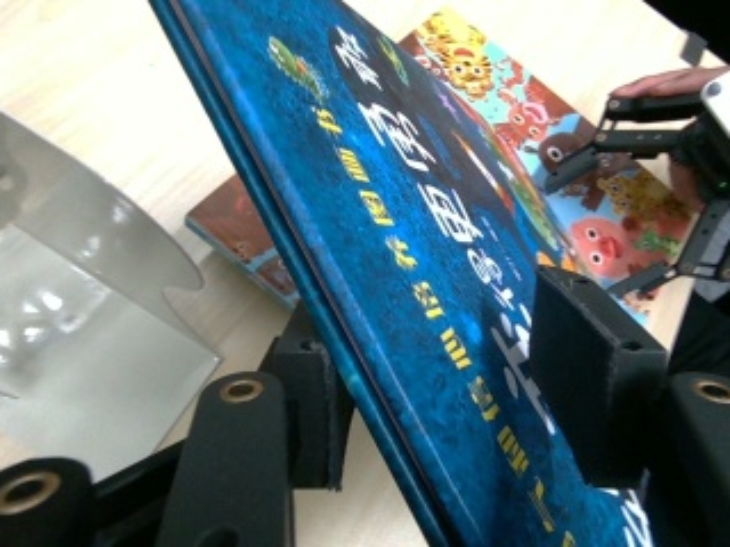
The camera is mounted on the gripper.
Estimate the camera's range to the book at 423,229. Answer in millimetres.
Roughly 130mm.
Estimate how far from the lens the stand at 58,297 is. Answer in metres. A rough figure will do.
Roughly 0.28m from the viewpoint.
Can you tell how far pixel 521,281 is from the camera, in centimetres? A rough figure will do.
About 18cm.
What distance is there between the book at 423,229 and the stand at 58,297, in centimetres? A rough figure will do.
Straight line: 24cm.
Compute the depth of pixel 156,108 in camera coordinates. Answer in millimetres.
Roughly 334mm from the viewpoint.
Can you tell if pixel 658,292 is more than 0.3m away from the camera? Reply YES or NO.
YES
